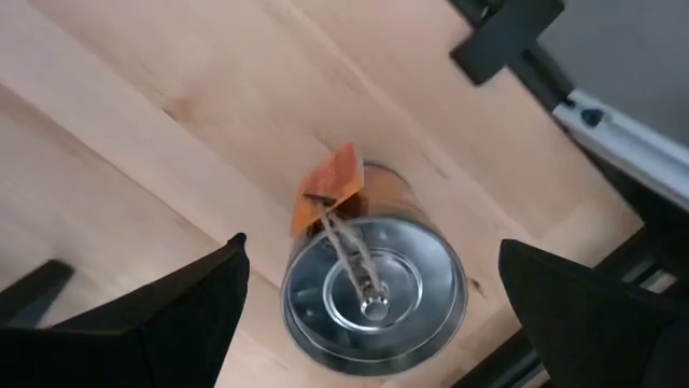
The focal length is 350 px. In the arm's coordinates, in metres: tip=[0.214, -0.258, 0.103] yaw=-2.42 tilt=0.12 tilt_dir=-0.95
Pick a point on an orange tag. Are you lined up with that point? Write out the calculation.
Orange tag: at (327, 189)
Where the gripper would land: (373, 234)
Gap right in the picture: about -0.018 m
Gap up in the picture: about 0.014 m
Picture right, in the arm's axes = (cos(yaw), sin(yaw)) = (cos(-2.42), sin(-2.42)) = (-0.751, -0.661)
Picture up, in the arm's axes = (-sin(yaw), cos(yaw)) = (0.661, -0.751)
Move = gap right * picture right + gap up * picture up = -0.018 * (-0.751, -0.661) + 0.014 * (0.661, -0.751) = (0.023, 0.001) m
New position = tip + move = (0.214, -0.258) + (0.023, 0.001) = (0.237, -0.257) m
Distance to move = sqrt(0.023^2 + 0.001^2) = 0.023 m
Lined up (within 0.02 m)? 0.023 >= 0.02, so no
